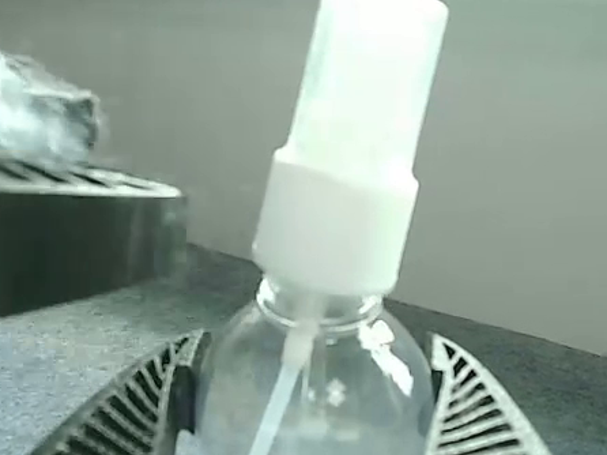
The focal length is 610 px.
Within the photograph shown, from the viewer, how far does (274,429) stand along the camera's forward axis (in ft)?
0.322

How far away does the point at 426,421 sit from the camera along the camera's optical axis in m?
0.105

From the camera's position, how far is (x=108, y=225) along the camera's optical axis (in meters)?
0.131

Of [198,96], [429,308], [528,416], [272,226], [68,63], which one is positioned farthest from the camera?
[68,63]

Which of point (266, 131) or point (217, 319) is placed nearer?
point (217, 319)

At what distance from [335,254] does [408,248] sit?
16.78 inches

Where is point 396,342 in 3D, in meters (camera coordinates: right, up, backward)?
(0.015, -0.019, -0.102)

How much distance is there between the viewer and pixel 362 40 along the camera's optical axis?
0.080m

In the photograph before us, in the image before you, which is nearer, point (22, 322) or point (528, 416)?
point (528, 416)

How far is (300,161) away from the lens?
0.086 meters

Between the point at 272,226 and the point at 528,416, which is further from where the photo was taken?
the point at 528,416

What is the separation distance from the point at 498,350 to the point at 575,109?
0.576 ft

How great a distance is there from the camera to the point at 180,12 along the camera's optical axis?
54.4 centimetres

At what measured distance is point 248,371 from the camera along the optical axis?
3.95 inches

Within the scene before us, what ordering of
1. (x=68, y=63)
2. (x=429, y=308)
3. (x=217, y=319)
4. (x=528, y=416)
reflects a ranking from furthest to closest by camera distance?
1. (x=68, y=63)
2. (x=429, y=308)
3. (x=217, y=319)
4. (x=528, y=416)

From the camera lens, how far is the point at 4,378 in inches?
15.01

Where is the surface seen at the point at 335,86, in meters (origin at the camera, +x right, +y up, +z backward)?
(0.004, 0.019, -0.083)

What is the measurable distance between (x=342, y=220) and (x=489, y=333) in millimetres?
421

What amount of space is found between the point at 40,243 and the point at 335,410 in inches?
2.73

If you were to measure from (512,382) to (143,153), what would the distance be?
1.310 ft

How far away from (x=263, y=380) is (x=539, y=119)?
1.274ft

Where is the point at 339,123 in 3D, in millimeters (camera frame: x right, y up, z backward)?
(5, 14, -83)

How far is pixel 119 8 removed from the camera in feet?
1.888
